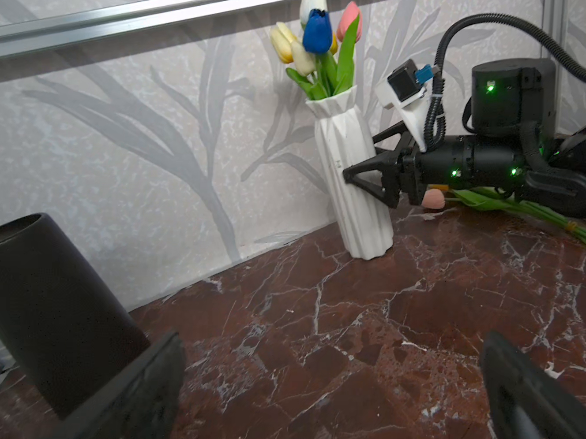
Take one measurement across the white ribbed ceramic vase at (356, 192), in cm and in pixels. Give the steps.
True size ≈ 23.7 cm
Endpoints: (333, 96), (372, 258)
Size in pixels = sqrt((372 - 333)^2 + (258 - 96)^2) = 167 px
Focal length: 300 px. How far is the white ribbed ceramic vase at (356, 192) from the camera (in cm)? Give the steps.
Distance from the camera = focal length * true size / size in pixels = 300 * 23.7 / 167 = 42.6 cm
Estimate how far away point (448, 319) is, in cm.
34.5
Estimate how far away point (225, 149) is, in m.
0.518
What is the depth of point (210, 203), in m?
0.534
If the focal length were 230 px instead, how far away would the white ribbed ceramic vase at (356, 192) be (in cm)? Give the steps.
Distance from the camera = focal length * true size / size in pixels = 230 * 23.7 / 167 = 32.6 cm
